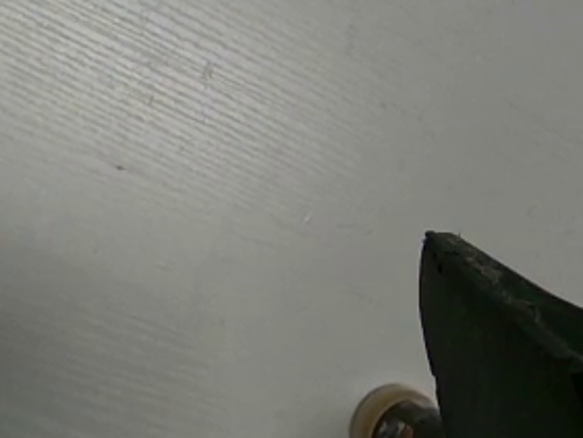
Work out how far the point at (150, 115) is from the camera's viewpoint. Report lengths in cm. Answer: approx. 31.4 centimeters
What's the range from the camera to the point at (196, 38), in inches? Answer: approx. 12.5 inches
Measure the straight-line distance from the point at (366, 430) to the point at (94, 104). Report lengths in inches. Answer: approx. 6.9 inches
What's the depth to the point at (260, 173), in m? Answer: approx. 0.333 meters
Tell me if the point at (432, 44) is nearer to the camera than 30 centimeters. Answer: nope
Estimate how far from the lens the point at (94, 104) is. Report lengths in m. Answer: approx. 0.305 meters
